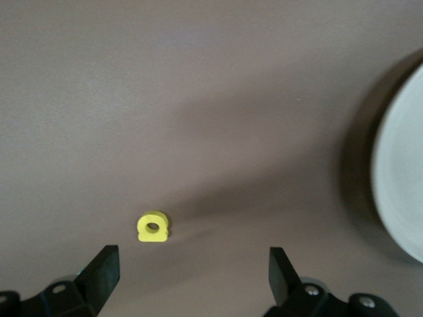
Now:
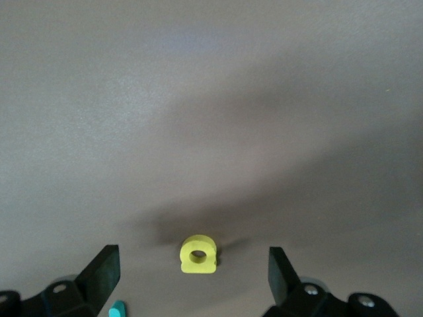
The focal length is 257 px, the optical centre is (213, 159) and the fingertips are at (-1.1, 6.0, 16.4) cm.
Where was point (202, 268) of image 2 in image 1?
[155, 237]
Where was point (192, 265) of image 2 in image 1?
[147, 235]
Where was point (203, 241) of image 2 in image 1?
[157, 215]
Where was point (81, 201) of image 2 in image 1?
[67, 191]
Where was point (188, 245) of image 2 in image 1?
[144, 218]
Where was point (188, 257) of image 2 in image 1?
[144, 228]
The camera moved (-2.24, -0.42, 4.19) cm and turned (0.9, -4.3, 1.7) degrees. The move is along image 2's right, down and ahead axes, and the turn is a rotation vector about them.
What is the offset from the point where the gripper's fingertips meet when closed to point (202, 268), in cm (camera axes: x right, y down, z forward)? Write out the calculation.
In image 1: (155, 237)
Lens distortion: small
Corrected for the turn = (155, 237) rotated by (-0.9, 4.3, -1.7) degrees = (177, 242)
Disparity in y = 242 - 268 = -26 px
Pixels from centre = 242 - 159 = 83 px
Depth = (focal length × move down - pixels from centre × move ahead) / disparity = (257 × (-0.42) - 83 × 4.19) / (-26) = (-107.94 - 347.77) / (-26) = -455.71 / (-26) = 17.5 cm
Right of the camera = (x - centre x) × depth / focal length = (202 - 213) × 17.5 / 257 = -0.7 cm
Down from the camera = (y - centre y) × depth / focal length = (268 - 159) × 17.5 / 257 = 7.4 cm
Offset = (right, down, depth) - fingertips = (-0.7, 7.4, 17.5) - (-1.1, 6.0, 16.4) = (0.4, 1.4, 1.1) cm
Between the fingers? maybe
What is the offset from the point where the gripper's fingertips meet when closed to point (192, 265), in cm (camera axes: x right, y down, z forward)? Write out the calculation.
In image 1: (147, 235)
Lens distortion: small
Corrected for the turn = (147, 235) rotated by (-0.9, 4.3, -1.7) degrees = (169, 240)
Disparity in y = 240 - 265 = -25 px
Pixels from centre = 240 - 159 = 81 px
Depth = (focal length × move down - pixels from centre × move ahead) / disparity = (257 × (-0.42) - 81 × 4.19) / (-25) = (-107.94 - 339.39) / (-25) = -447.33 / (-25) = 17.9 cm
Right of the camera = (x - centre x) × depth / focal length = (192 - 213) × 17.9 / 257 = -1.5 cm
Down from the camera = (y - centre y) × depth / focal length = (265 - 159) × 17.9 / 257 = 7.4 cm
Offset = (right, down, depth) - fingertips = (-1.5, 7.4, 17.9) - (-1.1, 6.0, 16.4) = (-0.4, 1.4, 1.5) cm
Between the fingers? maybe
